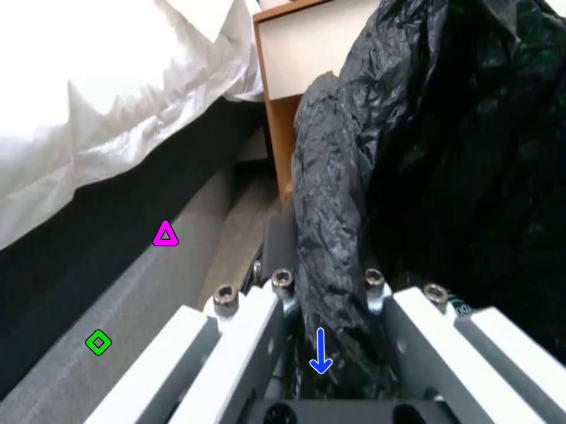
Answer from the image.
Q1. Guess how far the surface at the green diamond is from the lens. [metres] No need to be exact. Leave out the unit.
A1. 0.38

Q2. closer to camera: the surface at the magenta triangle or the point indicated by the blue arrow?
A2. point indicated by the blue arrow

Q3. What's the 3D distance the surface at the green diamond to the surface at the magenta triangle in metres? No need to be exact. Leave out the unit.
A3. 0.20

